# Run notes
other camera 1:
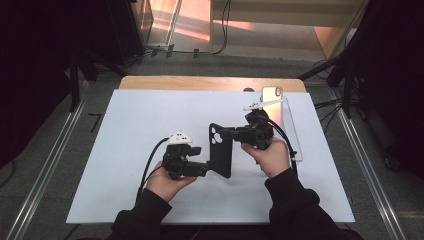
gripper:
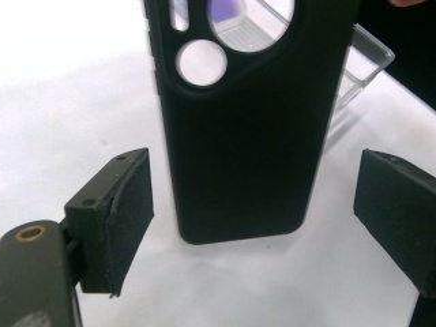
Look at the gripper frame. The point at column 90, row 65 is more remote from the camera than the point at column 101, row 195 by 7.1 inches.
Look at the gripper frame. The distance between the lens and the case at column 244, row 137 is 5.3 inches.
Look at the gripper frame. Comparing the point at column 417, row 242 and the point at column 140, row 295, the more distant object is the point at column 140, row 295.
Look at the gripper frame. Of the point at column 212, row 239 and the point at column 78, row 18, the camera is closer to the point at column 212, row 239.
